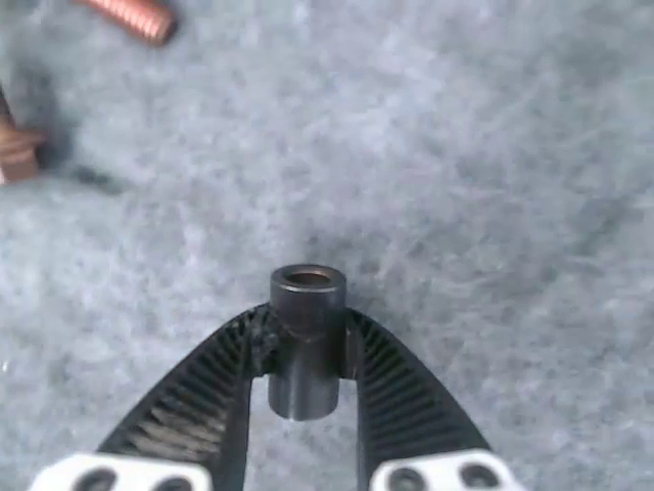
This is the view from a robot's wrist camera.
1. What's the z-distance of the point at <236, 237> from the camera? In centimetres, please. Number only.
12.3
2. Find the depth of the dark hollow sleeve at <308, 353>. In centimetres, please. Number only.
10.9
3. i need the depth for the point at <115, 324>
In centimetres, please. Number only.
12.7
